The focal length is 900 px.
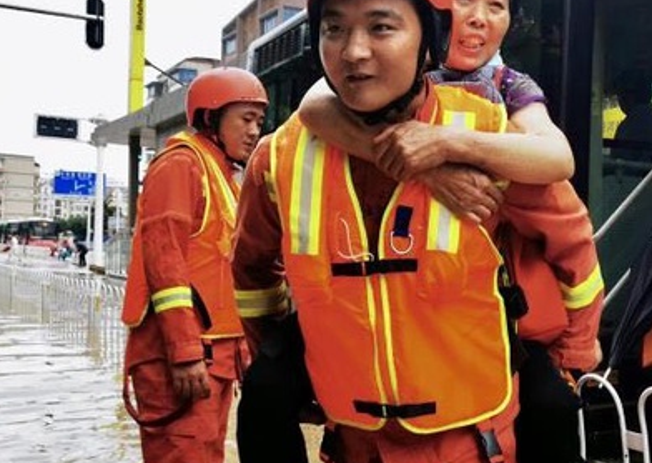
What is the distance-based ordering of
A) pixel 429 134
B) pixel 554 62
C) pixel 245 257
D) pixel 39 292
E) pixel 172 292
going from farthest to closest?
1. pixel 39 292
2. pixel 554 62
3. pixel 172 292
4. pixel 245 257
5. pixel 429 134

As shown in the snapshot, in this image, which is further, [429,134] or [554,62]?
[554,62]

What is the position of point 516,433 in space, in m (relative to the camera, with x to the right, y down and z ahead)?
(0.46, 0.49, 2.14)

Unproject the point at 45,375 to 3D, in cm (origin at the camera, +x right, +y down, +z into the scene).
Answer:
(-290, 149, 938)

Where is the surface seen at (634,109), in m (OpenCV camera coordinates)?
(1.99, -0.79, 5.82)

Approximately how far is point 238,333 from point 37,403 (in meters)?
4.26

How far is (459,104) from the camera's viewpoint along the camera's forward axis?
210cm

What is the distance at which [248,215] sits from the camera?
89.0 inches

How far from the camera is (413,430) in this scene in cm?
192

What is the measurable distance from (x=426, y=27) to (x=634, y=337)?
349 centimetres

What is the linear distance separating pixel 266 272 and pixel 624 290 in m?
3.97

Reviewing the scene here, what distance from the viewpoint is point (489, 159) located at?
1930 mm

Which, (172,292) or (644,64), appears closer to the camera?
(172,292)

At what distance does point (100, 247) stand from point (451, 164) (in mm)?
27813

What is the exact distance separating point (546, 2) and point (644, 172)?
1327mm

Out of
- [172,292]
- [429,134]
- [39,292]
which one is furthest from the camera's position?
[39,292]

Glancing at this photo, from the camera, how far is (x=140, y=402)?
13.2ft

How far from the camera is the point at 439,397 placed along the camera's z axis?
6.33ft

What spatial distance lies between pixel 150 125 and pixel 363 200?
84.0 feet

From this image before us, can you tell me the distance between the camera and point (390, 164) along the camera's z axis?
194cm

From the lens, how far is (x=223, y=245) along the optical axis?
4.14 metres

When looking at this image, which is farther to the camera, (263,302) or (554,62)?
(554,62)

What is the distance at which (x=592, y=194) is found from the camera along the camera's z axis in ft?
17.9
